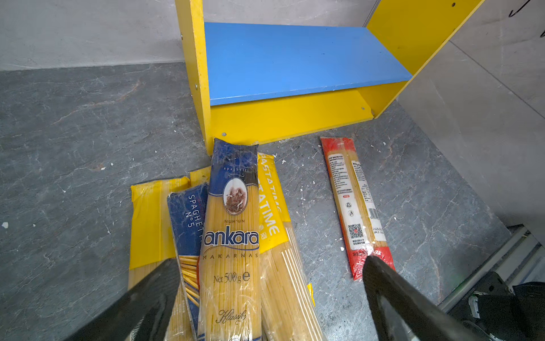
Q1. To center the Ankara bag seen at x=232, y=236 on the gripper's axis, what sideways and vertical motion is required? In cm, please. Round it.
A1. left by 5, down by 12

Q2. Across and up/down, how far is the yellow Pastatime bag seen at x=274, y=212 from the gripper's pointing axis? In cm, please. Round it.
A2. right by 1, down by 12

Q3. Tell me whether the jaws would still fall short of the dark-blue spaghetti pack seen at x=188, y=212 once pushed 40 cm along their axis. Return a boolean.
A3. false

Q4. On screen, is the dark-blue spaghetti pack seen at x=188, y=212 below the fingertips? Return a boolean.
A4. false

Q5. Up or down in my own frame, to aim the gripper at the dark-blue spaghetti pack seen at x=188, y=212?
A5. down

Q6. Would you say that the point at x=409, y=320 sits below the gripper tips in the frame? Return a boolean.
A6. true

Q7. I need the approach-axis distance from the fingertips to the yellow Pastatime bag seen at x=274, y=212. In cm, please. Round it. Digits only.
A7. 18

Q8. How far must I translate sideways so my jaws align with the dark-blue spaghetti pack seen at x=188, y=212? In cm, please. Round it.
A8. left by 12

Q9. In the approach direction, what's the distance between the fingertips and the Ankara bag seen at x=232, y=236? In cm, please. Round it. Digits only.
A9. 13

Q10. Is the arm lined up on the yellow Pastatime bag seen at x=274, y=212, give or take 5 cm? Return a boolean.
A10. false

